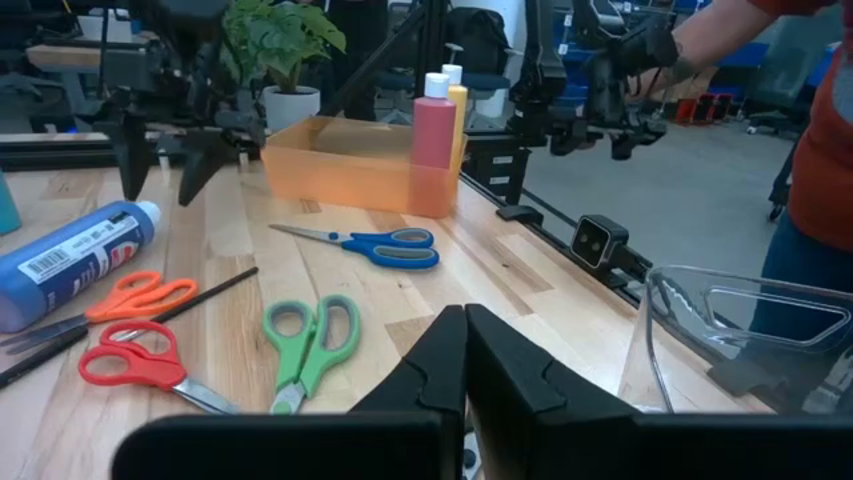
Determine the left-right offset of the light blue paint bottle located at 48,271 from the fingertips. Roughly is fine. 0.29 m left
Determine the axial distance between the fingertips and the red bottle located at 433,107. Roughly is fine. ~0.41 m
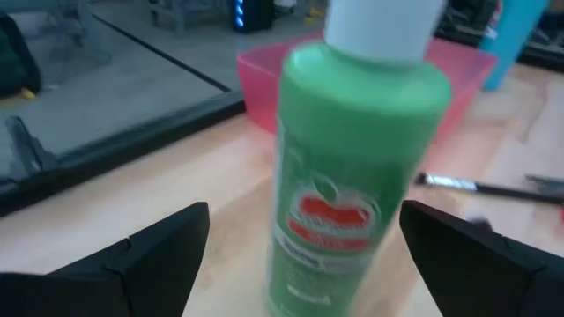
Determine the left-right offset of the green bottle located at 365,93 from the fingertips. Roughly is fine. 0.01 m right
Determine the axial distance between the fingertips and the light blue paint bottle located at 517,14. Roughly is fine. ~0.31 m
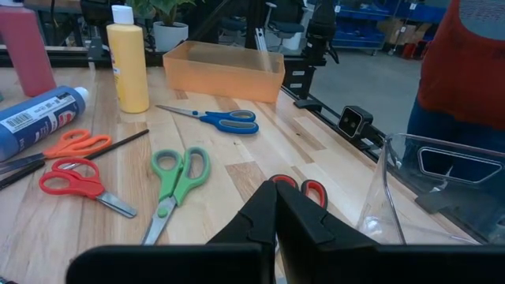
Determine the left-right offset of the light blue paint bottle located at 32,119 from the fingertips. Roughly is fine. 0.29 m left
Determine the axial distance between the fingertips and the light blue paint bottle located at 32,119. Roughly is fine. ~0.21 m
